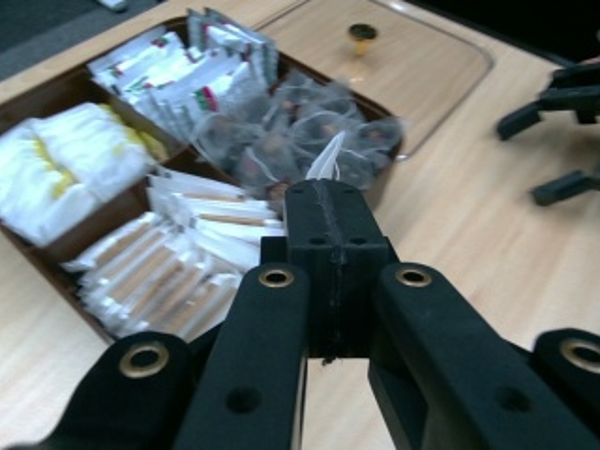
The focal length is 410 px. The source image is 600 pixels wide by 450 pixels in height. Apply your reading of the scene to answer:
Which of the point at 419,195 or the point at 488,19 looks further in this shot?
the point at 488,19

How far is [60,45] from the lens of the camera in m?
1.613

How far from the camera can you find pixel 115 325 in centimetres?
21.9

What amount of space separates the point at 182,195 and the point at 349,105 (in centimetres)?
14.6

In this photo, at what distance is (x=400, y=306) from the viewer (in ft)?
0.234

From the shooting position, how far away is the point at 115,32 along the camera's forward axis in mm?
469

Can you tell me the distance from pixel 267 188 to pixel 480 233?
0.185m

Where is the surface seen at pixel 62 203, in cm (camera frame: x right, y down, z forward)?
(-16.7, -1.5, 28.1)

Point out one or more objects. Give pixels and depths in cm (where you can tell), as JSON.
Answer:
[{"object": "dark tea bags", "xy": [306, 132], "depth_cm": 30.7}, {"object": "white sachet", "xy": [321, 164]}]

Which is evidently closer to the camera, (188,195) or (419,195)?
(188,195)

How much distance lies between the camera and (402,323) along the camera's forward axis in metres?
0.069

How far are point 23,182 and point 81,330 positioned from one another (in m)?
0.115

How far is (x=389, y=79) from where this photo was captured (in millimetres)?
441

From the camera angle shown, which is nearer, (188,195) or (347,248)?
(347,248)

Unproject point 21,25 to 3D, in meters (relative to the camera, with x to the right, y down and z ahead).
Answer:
(-1.178, -0.845, 1.681)

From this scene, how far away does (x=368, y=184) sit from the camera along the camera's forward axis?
276 millimetres

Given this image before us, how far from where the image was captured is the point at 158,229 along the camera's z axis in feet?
0.850

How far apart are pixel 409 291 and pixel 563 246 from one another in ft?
1.059
